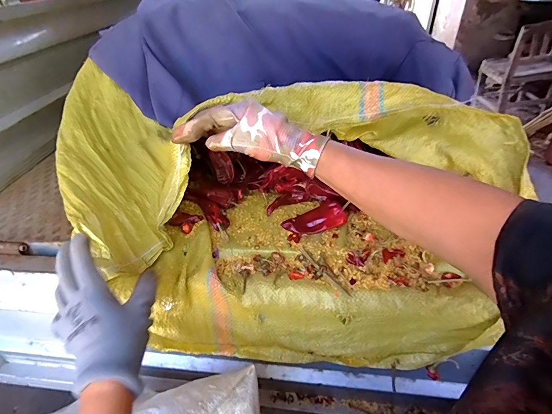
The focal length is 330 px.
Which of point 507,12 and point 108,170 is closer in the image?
point 108,170

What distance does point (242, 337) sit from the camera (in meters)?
0.47

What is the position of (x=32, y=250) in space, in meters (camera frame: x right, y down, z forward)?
(-0.402, 0.073, 0.511)

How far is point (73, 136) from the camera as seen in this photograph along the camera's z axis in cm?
55.2

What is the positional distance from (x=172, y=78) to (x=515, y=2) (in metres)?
2.48

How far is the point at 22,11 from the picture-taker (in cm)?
66.6

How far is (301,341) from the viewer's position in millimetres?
477

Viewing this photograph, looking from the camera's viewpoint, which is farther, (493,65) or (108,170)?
(493,65)

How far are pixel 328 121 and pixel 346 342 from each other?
1.015ft

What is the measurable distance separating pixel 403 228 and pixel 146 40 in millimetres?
555

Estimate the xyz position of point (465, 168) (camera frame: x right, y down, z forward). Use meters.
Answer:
(0.275, -0.057, 0.512)

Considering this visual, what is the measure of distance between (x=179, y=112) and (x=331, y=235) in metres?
0.34

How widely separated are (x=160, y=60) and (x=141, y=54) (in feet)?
0.11

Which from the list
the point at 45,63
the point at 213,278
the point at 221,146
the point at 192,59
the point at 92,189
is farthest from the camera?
the point at 45,63

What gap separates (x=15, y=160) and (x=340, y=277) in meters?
0.71

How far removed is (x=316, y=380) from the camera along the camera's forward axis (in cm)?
54.1

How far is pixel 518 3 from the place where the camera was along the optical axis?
84.26 inches

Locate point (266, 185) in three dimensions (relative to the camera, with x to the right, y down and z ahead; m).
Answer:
(-0.017, -0.036, 0.543)

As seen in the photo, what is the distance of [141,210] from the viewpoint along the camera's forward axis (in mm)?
513

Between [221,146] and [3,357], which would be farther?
[3,357]

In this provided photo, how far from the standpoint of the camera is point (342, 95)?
0.46 metres

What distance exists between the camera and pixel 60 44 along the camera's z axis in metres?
0.79

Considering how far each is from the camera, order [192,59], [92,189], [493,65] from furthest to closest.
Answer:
1. [493,65]
2. [192,59]
3. [92,189]
